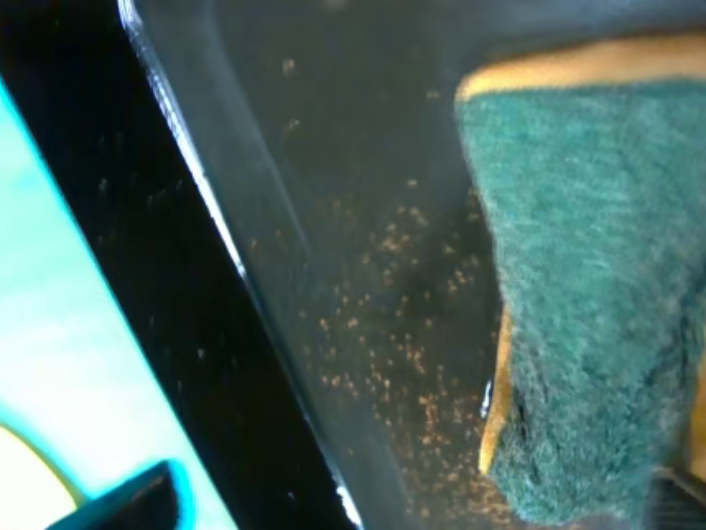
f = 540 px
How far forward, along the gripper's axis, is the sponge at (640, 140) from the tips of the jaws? About 7 millimetres along the axis.
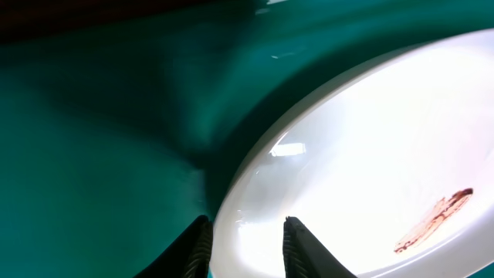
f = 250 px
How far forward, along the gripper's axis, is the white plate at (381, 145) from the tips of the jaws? About 32 millimetres along the axis.
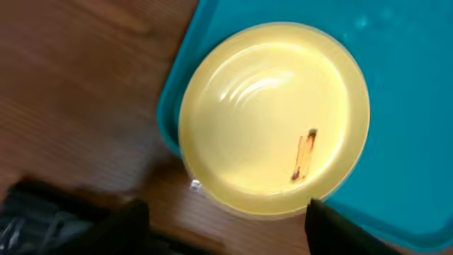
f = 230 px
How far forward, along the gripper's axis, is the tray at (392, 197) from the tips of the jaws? About 147 millimetres along the axis.
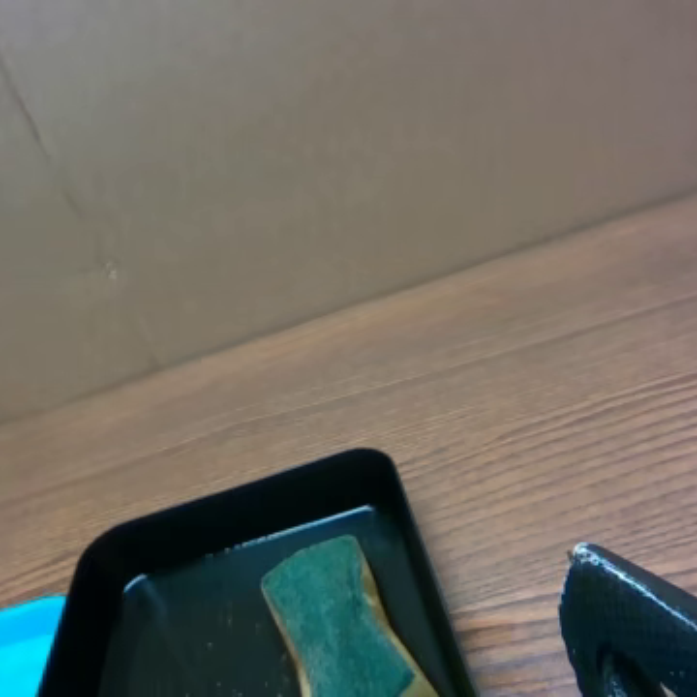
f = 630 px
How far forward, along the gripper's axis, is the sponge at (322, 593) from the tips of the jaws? About 139 millimetres along the axis.
